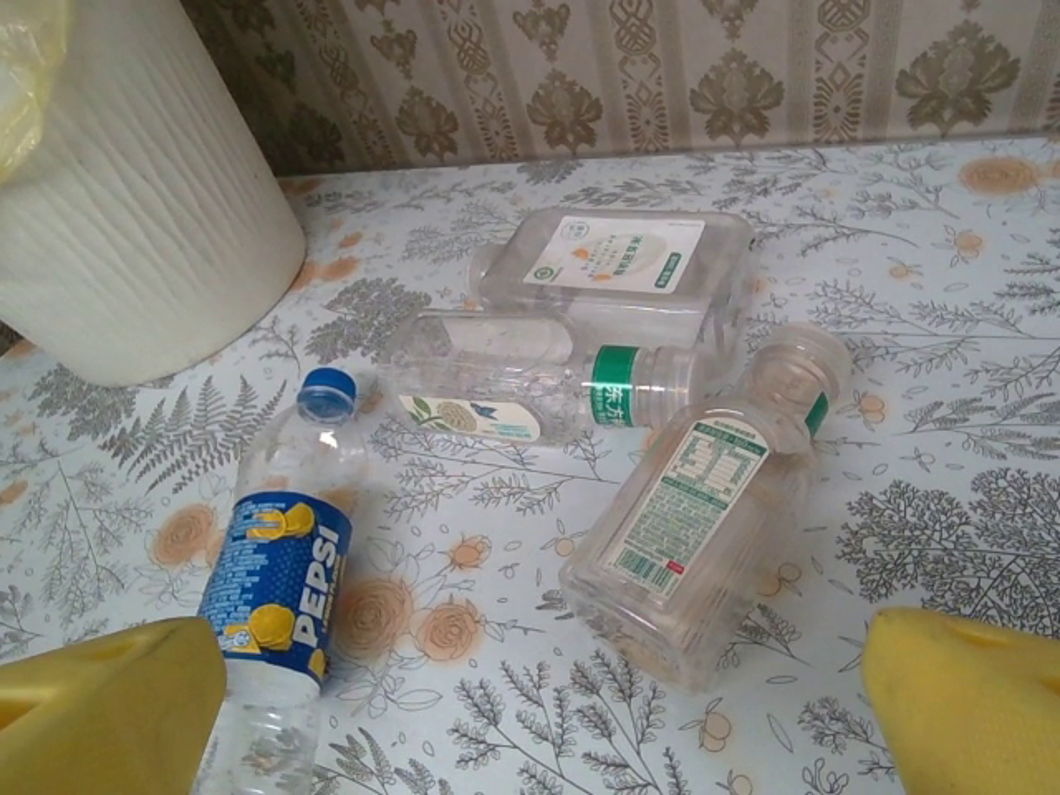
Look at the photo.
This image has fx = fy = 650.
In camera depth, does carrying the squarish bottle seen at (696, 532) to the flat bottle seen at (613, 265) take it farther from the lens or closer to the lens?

Farther.

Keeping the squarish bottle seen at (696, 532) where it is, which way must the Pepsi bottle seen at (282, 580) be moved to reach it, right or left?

Right.

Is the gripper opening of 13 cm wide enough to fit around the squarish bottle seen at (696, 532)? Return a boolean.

True

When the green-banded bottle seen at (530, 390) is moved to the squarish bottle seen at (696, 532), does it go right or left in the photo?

Right.

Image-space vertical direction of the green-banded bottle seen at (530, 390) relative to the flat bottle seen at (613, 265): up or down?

Down.

